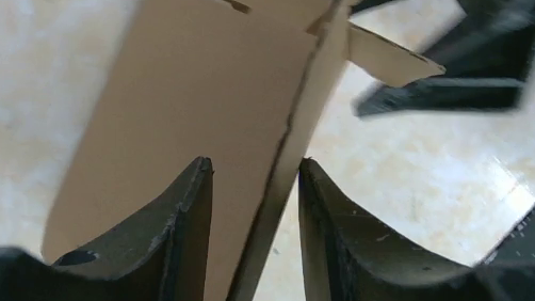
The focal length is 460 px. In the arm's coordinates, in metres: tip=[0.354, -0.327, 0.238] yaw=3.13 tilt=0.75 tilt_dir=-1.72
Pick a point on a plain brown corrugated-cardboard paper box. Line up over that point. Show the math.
Plain brown corrugated-cardboard paper box: at (208, 91)
Spot straight below the gripper: (254, 171)
Error right in the picture ≈ -0.010 m
Error up in the picture ≈ 0.015 m
Picture right, in the arm's axes = (cos(yaw), sin(yaw)) = (cos(3.13), sin(3.13)) = (-1.000, 0.012)
Picture up, in the arm's axes = (-sin(yaw), cos(yaw)) = (-0.012, -1.000)
Move = error right * picture right + error up * picture up = -0.010 * (-1.000, 0.012) + 0.015 * (-0.012, -1.000) = (0.010, -0.015) m
Goal = tip + move = (0.354, -0.327) + (0.010, -0.015) = (0.364, -0.342) m
Length of the move = sqrt(0.010^2 + (-0.015)^2) = 0.018 m
Lined up before moving (within 0.02 m)? 0.018 < 0.02, so yes
